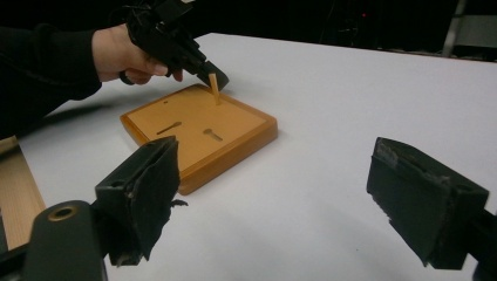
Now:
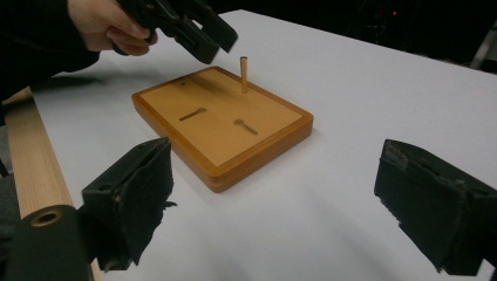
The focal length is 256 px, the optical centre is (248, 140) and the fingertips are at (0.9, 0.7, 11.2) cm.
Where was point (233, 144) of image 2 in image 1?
[199, 151]
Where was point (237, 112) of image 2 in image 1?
[207, 123]
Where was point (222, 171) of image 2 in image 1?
[184, 175]
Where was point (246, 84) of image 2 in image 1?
[219, 97]
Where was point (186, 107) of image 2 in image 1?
[165, 122]
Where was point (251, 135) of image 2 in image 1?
[217, 141]
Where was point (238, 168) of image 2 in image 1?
[200, 171]
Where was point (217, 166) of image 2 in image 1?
[181, 171]
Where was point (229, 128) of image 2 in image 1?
[198, 137]
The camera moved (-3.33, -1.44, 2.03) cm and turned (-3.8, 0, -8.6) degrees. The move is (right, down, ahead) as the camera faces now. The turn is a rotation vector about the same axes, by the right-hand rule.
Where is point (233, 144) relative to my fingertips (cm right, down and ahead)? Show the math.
Match in image 1: (199, 151)
Lens distortion: small
Without the rotation = (199, 151) rotated by (3.8, 0, 8.6) degrees = (199, 127)
Disparity in x = 199 - 233 = -34 px
Pixels from centre = 199 - 248 = -49 px
Depth = (focal length × move right - pixels from centre × move ahead) / disparity = (256 × (-3.33) - (-49) × 2.03) / (-34) = (-852.48 - (-99.47)) / (-34) = -753.01 / (-34) = 22.1 cm
Right of the camera = (x - centre x) × depth / focal length = (233 - 248) × 22.1 / 256 = -1.3 cm
Down from the camera = (y - centre y) × depth / focal length = (144 - 140) × 22.1 / 256 = 0.3 cm
From the fingertips = (right, down, depth) - fingertips = (-1.3, 0.3, 22.1) - (0.9, 0.7, 11.2) = (-2.2, -0.4, 10.9) cm
If I closed now, would that point be between the fingertips? no
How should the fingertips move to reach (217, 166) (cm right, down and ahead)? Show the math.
Match in image 1: (181, 171)
Lens distortion: small
Without the rotation = (181, 171) rotated by (3.8, 0, 8.6) degrees = (179, 144)
Disparity in x = 179 - 217 = -38 px
Pixels from centre = 179 - 248 = -69 px
Depth = (focal length × move right - pixels from centre × move ahead) / disparity = (256 × (-3.33) - (-69) × 2.03) / (-38) = (-852.48 - (-140.07)) / (-38) = -712.41 / (-38) = 18.7 cm
Right of the camera = (x - centre x) × depth / focal length = (217 - 248) × 18.7 / 256 = -2.3 cm
Down from the camera = (y - centre y) × depth / focal length = (166 - 140) × 18.7 / 256 = 1.9 cm
From the fingertips = (right, down, depth) - fingertips = (-2.3, 1.9, 18.7) - (0.9, 0.7, 11.2) = (-3.2, 1.2, 7.5) cm
If I closed now, would that point be between the fingertips? no
